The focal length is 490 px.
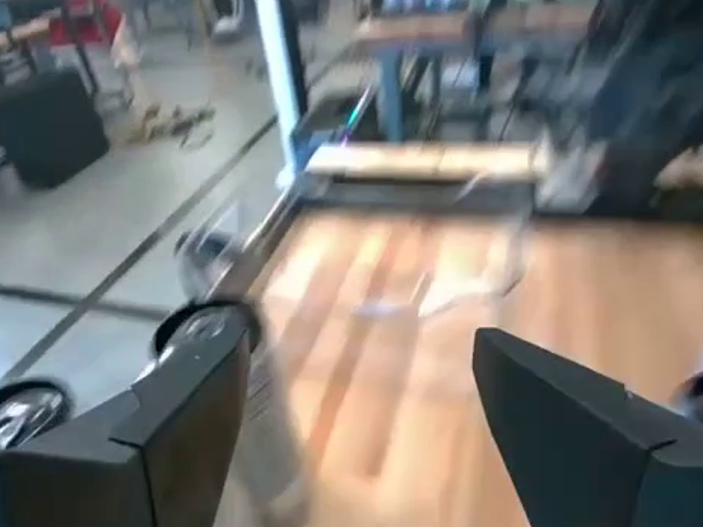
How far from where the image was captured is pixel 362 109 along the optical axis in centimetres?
180.8

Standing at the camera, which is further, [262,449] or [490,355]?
[262,449]

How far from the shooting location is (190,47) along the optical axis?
17.033 feet

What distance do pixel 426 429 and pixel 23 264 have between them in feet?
8.485

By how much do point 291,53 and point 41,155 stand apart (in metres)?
1.737

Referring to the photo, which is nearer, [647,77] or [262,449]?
[262,449]

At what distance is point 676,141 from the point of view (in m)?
0.342

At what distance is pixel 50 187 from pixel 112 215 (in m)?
0.739

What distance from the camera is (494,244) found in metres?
0.521

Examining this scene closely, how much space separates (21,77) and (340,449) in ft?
11.544

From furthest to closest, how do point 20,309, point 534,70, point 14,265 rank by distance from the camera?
point 14,265
point 20,309
point 534,70

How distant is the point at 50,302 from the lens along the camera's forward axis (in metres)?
2.057

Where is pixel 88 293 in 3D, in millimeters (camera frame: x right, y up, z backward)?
(-1146, -128, -2070)

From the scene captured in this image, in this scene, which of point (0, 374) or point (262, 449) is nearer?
point (262, 449)

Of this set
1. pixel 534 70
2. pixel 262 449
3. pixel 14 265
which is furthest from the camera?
pixel 14 265

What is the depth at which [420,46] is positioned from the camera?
56.85 inches

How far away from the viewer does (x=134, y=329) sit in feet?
6.047

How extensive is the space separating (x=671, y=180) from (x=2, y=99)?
3.272 metres

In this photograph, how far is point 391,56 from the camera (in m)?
1.489

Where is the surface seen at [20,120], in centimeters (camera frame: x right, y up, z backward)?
(-192.0, 83.2, -272.4)

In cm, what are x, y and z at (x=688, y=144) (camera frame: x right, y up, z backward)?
(22.9, 8.1, -34.4)

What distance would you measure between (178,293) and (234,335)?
2034 millimetres

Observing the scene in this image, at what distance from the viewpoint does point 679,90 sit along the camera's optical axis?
323 millimetres
